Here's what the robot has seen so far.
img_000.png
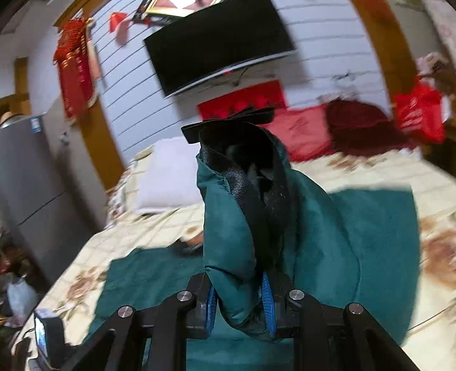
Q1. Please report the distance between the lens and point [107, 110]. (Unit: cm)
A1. 115.8

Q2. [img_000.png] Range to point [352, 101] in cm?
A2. 85.7

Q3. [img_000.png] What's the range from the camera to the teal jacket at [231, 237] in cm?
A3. 8.6

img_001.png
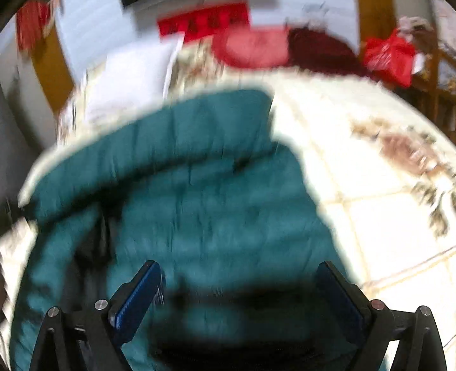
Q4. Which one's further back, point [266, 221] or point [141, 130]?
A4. point [141, 130]

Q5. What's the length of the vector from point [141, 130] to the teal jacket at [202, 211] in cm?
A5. 14.0

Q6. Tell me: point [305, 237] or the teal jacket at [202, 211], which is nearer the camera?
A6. point [305, 237]

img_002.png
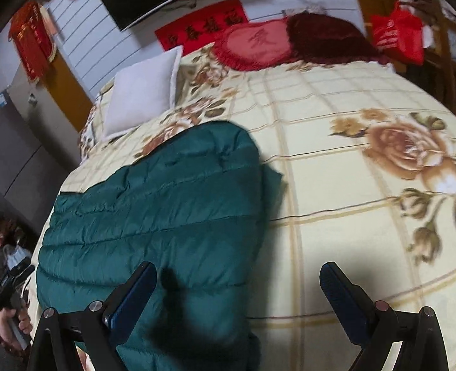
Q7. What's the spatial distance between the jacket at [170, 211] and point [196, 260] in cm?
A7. 5.0

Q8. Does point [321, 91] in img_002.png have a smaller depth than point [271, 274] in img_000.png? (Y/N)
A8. N

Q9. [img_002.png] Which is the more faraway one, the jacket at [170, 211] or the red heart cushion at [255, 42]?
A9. red heart cushion

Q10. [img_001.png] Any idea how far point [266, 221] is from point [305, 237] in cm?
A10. 3.5

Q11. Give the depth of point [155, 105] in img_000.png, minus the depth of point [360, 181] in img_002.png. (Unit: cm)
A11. 92.4

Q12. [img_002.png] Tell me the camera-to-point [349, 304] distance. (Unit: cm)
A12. 6.2

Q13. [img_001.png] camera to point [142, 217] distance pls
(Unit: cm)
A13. 18.5

